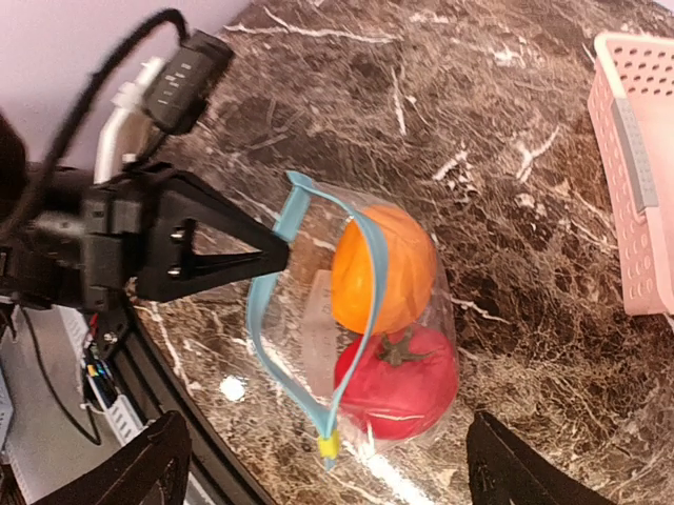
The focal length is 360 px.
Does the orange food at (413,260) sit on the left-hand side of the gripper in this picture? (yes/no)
no
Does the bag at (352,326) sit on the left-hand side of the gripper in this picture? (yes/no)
no
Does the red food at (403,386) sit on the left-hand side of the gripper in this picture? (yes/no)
no
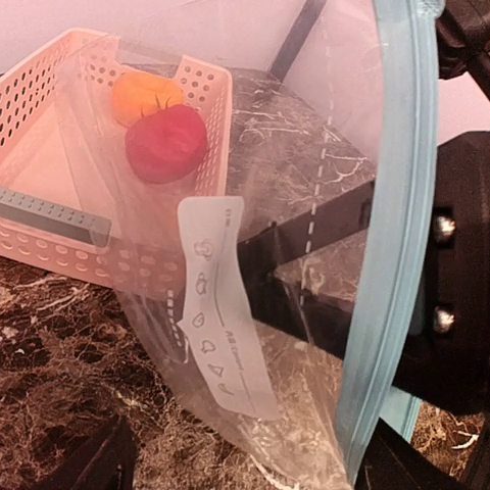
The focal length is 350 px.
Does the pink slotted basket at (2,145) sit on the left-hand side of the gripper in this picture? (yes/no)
yes
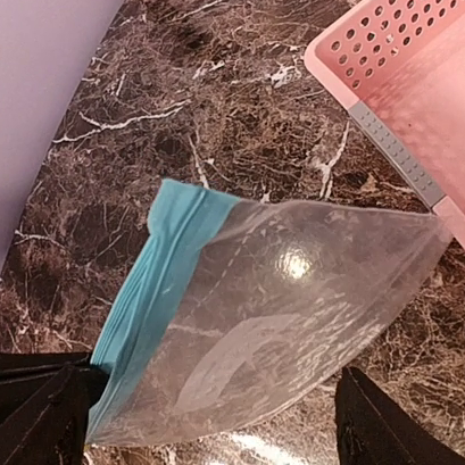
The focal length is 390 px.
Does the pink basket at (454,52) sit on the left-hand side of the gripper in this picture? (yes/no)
no
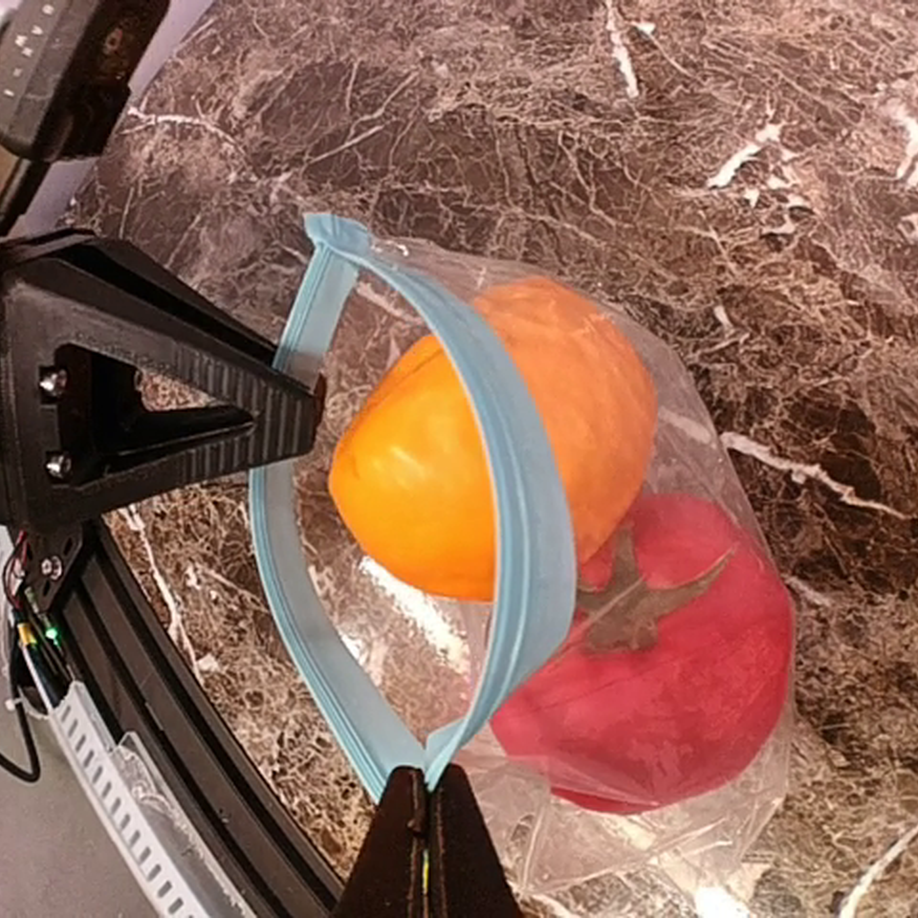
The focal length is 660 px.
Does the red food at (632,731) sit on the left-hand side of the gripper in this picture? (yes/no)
no
